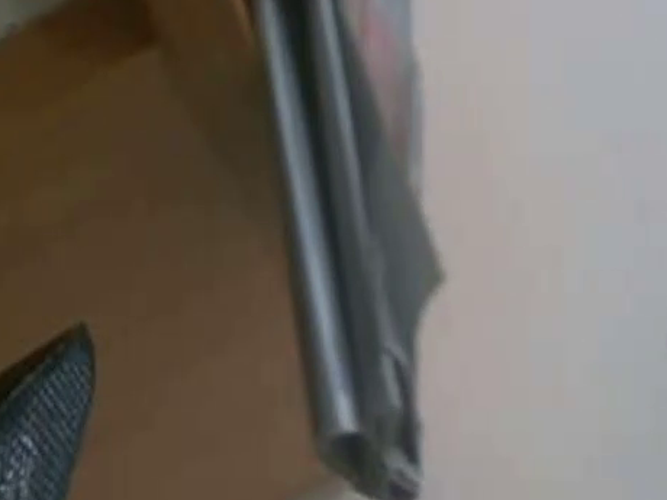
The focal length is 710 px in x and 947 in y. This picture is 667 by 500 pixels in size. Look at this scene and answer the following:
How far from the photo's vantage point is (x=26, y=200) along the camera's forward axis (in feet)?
0.404

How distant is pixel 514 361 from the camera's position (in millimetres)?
403

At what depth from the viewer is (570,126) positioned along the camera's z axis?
430 mm

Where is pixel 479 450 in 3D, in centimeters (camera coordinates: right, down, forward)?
(8.2, 8.5, 39.4)

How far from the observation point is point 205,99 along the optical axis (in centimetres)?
12.0

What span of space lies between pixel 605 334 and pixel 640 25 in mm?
147

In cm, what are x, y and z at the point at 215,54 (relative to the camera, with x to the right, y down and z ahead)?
(-1.9, -2.3, 11.4)

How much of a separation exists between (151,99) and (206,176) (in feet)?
0.067

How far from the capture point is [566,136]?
0.429m

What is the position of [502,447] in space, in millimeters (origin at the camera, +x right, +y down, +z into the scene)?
(95, 83, 393)

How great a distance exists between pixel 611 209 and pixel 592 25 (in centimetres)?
9.0

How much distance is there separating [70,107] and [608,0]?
40.5 cm

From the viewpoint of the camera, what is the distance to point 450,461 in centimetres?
39.5

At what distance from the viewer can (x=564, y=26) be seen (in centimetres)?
44.6

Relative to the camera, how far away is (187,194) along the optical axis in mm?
139

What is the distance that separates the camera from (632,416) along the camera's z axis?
0.384m

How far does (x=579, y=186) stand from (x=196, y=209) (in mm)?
328

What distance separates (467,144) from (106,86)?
348 millimetres
